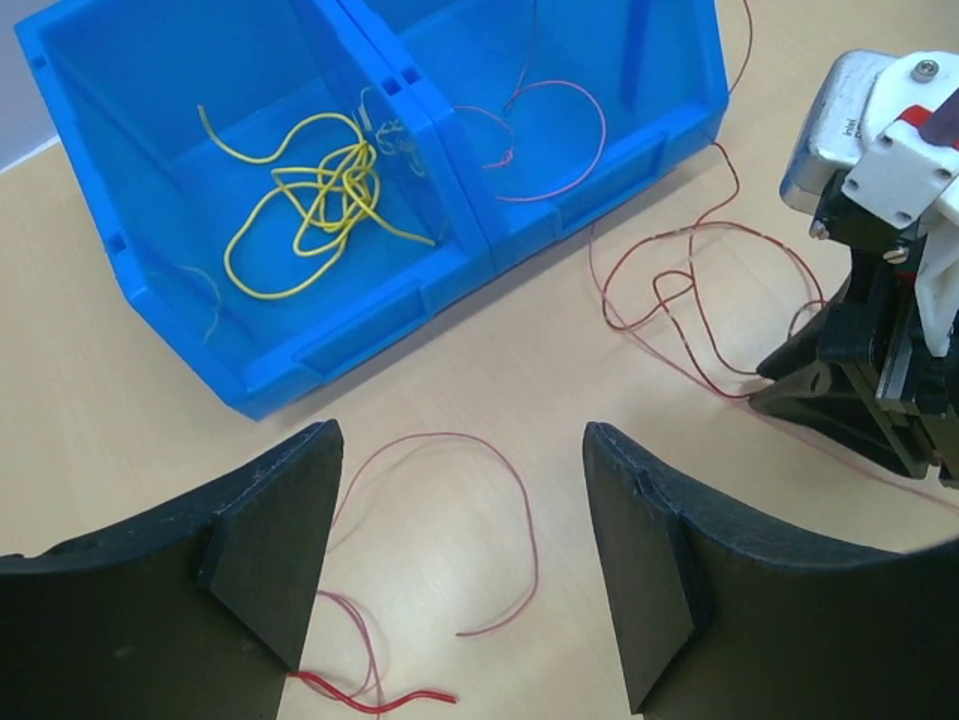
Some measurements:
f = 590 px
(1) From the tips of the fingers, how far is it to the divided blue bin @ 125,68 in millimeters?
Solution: Something like 350 millimeters.
